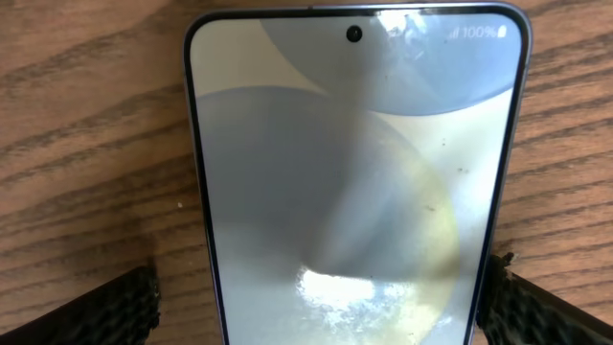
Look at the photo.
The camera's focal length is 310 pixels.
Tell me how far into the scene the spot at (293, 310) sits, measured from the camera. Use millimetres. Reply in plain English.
In camera coordinates, the spot at (293, 310) has a depth of 91 mm.
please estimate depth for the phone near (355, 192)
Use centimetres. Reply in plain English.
Relative to the camera, the phone near (355, 192) sits at a depth of 7.8 cm.
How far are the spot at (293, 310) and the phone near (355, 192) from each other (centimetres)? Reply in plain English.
Measured in 3D, the distance from the spot at (293, 310) to the phone near (355, 192) is 4.1 cm.
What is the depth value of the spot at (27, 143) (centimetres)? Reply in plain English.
From where the picture was taken, the spot at (27, 143) is about 8.2 cm away.
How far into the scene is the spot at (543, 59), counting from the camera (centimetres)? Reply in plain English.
The range from the camera to the spot at (543, 59) is 7.5 cm.
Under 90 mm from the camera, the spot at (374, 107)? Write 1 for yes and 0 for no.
1
